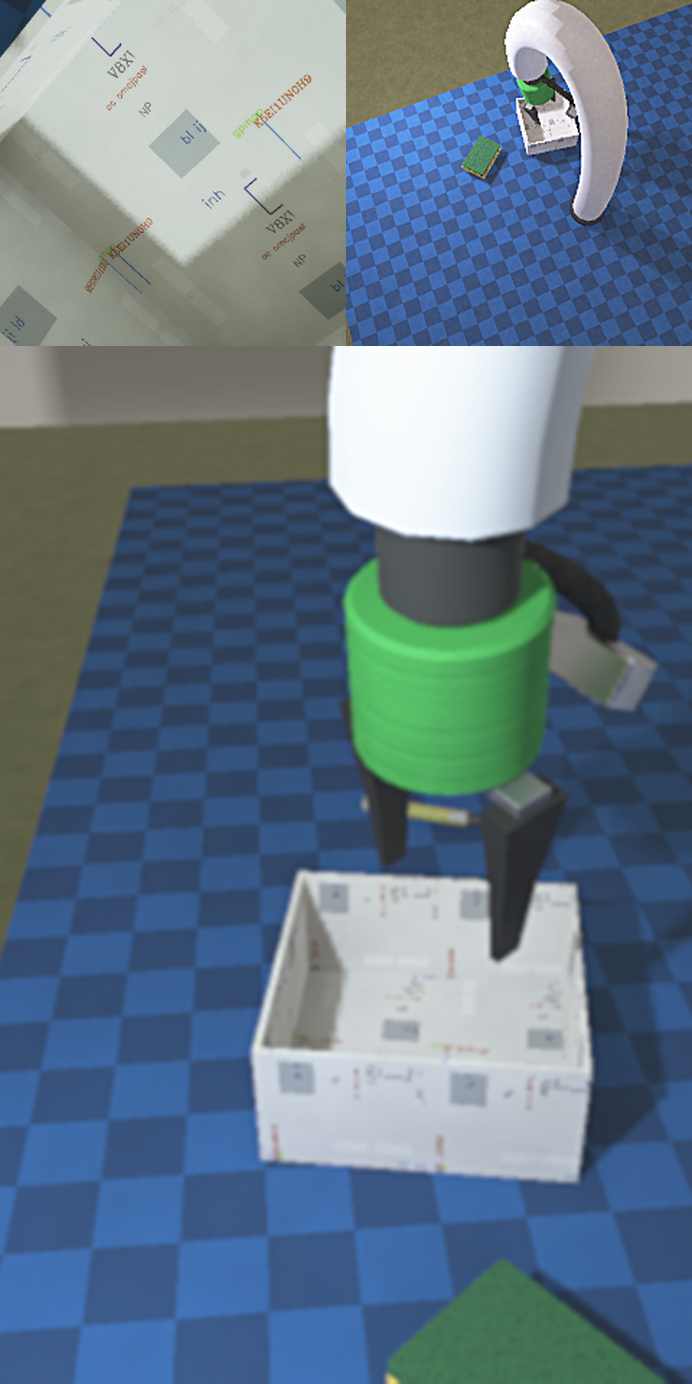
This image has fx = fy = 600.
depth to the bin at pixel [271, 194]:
20 cm.
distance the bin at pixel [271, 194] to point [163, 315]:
6 cm.
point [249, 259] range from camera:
21 cm.
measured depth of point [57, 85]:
20 cm.
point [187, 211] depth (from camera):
21 cm.
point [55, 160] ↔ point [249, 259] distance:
8 cm.
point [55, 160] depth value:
21 cm.
